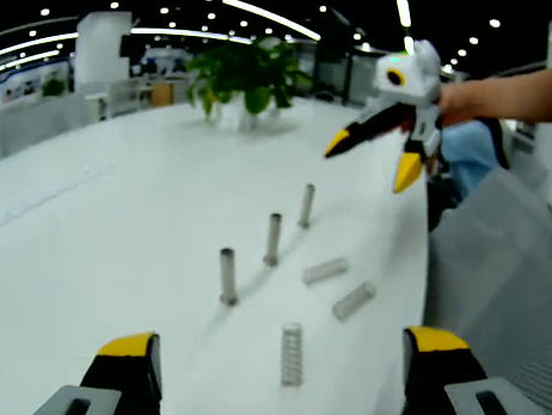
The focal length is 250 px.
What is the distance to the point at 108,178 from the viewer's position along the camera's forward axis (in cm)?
40.3

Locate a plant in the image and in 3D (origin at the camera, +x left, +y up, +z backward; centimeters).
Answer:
(245, 72), at (8.4, 37.3, -62.7)

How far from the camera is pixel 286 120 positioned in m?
0.971

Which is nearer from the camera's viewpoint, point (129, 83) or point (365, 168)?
point (365, 168)

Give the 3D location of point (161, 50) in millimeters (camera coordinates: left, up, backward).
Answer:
(2644, 3663, -4658)

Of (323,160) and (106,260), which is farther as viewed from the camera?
(323,160)

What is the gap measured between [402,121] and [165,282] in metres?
0.351

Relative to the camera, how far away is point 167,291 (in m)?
0.216

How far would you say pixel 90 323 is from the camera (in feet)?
0.536

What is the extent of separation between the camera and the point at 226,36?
5.248 m

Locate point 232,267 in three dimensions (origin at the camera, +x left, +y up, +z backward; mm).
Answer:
(34, -47, -193)

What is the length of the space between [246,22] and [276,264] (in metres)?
6.602

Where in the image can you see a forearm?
(507,96)

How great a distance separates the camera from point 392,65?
248 mm

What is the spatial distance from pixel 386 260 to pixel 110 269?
0.320m

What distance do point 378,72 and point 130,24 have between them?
19.904ft

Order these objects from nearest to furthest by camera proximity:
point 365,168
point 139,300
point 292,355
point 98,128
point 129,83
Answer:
point 292,355 → point 139,300 → point 365,168 → point 98,128 → point 129,83

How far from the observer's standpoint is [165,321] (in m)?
0.187

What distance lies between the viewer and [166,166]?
466 mm
